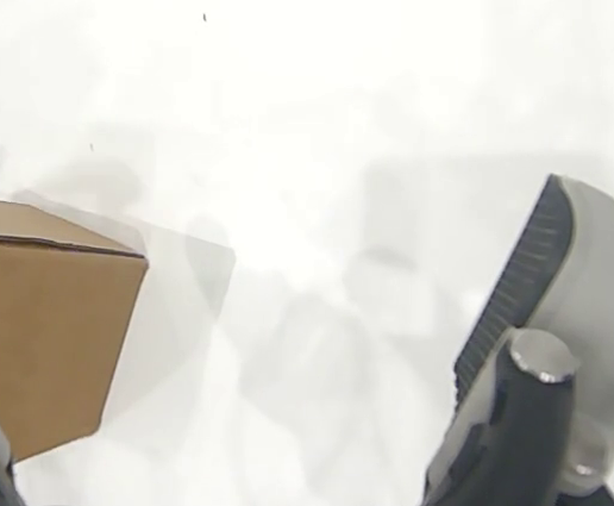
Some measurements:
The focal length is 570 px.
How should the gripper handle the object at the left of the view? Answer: Grip its sides gently, without crushing it
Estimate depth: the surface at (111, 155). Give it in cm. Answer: 24.2 cm.
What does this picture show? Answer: A brown box sits at the left on a plain white surface, with a grey and black gripper finger at the right and a sliver of another part at the lower left edge.
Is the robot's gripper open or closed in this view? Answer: Open
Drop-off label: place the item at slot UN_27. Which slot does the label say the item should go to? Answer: UN_27
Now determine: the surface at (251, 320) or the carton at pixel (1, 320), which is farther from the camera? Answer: The surface at (251, 320).
